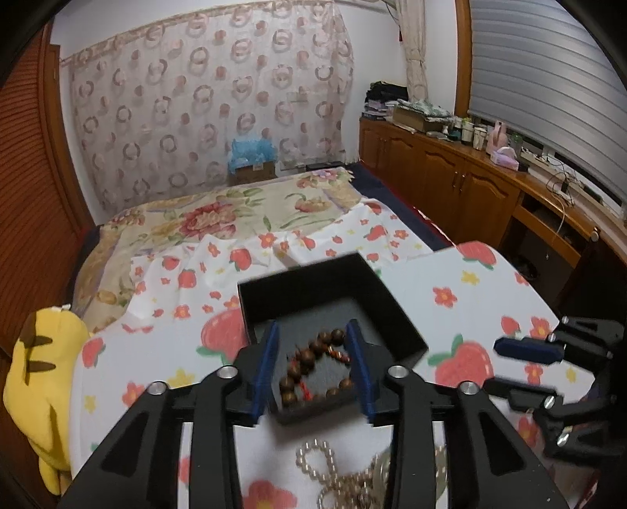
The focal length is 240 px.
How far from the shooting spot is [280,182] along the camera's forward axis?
119.4cm

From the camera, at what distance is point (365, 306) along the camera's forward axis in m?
0.255

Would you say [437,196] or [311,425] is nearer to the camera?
[311,425]

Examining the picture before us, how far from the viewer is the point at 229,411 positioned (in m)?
0.062

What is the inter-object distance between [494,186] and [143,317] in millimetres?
1557

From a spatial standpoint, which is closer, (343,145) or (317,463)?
(317,463)

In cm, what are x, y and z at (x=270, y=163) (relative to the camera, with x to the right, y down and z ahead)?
(-31.8, -77.7, 167.4)

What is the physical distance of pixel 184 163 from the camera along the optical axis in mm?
1570

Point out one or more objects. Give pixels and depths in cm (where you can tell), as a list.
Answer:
- pearl necklace (333,470)
- floral quilt (220,219): 96.0 cm
- yellow plush toy (43,376)
- brown wooden bead bracelet (310,358)
- black open box (368,290): 24.1 cm

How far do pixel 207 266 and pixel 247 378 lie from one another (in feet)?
2.247

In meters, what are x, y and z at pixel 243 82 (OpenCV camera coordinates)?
(-0.524, -1.378, 1.352)

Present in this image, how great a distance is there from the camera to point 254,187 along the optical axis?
115.6 centimetres

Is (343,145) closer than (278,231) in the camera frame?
No

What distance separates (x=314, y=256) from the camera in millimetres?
715

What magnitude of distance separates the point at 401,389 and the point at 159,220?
47.30 inches

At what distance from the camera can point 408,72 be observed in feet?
4.486

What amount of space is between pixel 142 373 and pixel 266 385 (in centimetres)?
22.0

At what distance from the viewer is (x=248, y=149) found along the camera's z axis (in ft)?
5.515
